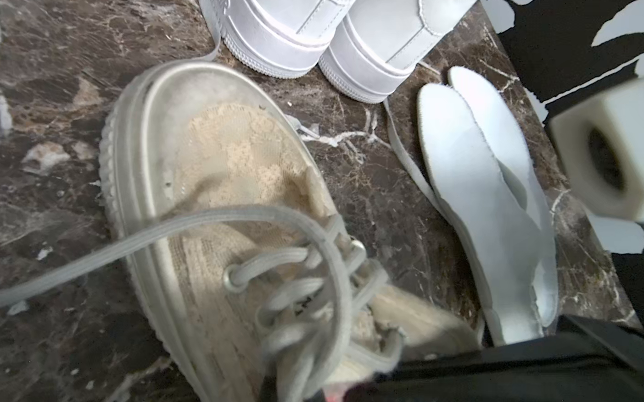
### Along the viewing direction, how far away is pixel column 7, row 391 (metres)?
0.091

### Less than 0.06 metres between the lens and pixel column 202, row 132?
Nope.

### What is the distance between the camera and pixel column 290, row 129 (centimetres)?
15.0

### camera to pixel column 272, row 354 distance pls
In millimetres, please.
79

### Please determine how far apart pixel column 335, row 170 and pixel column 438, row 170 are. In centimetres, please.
11.1

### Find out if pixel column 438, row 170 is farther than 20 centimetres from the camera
Yep.

